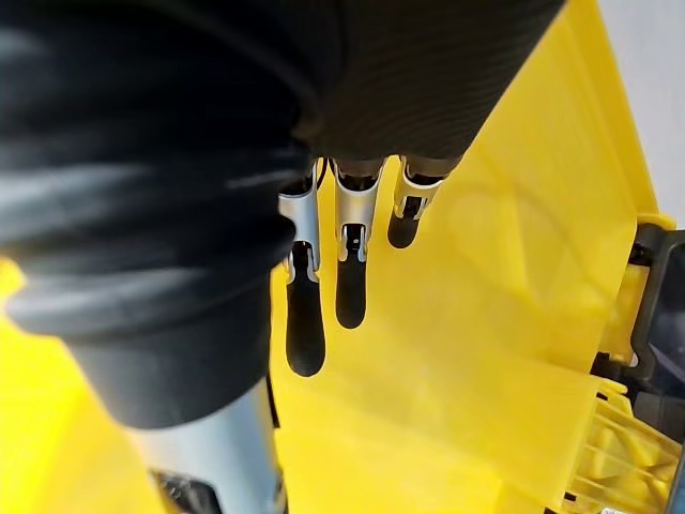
The distance from the camera to the surface at column 302, row 256 is thirteen centimetres.
Taking depth into account, the surface at column 265, row 346 and the surface at column 490, row 104 are seven centimetres apart.
Relative to the camera, the surface at column 490, row 104 sits at a depth of seven centimetres.
The surface at column 160, row 76 has a depth from the camera of four centimetres.
